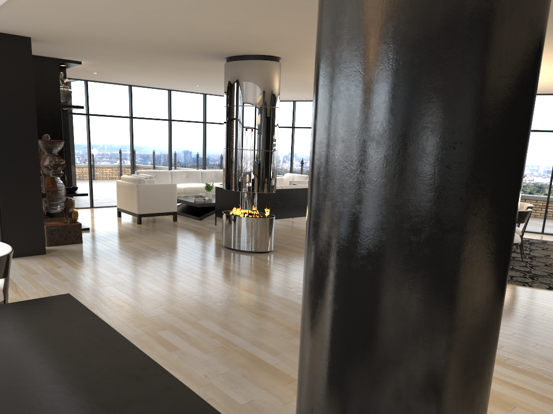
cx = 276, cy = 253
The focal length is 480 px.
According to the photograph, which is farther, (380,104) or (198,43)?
(198,43)

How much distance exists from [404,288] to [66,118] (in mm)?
8080

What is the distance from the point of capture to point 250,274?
5.88 meters

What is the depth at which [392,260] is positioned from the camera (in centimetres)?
186

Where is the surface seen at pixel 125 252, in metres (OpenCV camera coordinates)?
(-2.13, 0.00, 6.74)

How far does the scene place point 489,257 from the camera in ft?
6.17

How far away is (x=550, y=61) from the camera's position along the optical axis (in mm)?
6023

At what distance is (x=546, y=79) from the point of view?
747 cm

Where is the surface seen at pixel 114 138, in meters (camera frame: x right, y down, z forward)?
(-3.67, -2.58, 10.79)

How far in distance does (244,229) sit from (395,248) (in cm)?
519

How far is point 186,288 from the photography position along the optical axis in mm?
5220

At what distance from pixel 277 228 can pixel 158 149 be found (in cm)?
426

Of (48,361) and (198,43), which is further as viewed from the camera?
(198,43)

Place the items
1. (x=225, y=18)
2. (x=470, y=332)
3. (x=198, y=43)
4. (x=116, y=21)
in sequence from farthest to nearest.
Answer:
1. (x=198, y=43)
2. (x=116, y=21)
3. (x=225, y=18)
4. (x=470, y=332)

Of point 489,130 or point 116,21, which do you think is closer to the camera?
point 489,130

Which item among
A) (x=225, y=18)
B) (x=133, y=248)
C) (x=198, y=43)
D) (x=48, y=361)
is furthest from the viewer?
(x=133, y=248)

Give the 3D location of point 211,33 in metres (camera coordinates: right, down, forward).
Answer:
(-0.71, -2.40, 5.23)

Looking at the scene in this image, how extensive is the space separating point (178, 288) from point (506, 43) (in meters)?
4.16

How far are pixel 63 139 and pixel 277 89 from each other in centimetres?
417

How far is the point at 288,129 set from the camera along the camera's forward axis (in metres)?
13.2

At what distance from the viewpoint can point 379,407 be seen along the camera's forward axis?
200cm

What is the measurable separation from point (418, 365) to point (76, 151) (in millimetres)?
10071

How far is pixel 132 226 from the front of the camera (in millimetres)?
8699
